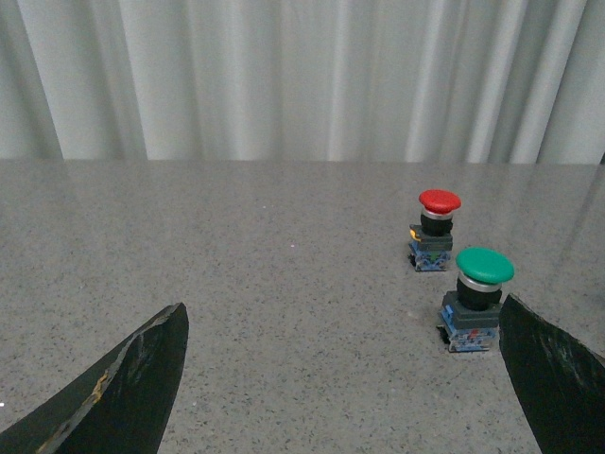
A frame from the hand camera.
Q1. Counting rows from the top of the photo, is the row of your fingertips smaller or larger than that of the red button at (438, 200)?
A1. Larger.

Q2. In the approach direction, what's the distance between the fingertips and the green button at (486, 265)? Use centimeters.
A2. 13.4 cm.

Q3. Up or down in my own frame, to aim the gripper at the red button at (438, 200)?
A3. Down.

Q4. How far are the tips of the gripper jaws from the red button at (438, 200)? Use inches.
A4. 10.9 in.

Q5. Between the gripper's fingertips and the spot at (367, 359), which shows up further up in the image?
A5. The gripper's fingertips.

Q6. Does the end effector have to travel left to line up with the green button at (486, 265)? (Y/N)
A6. N.

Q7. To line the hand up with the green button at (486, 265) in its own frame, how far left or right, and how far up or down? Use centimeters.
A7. 11.7 cm to the right; 8.2 cm down.

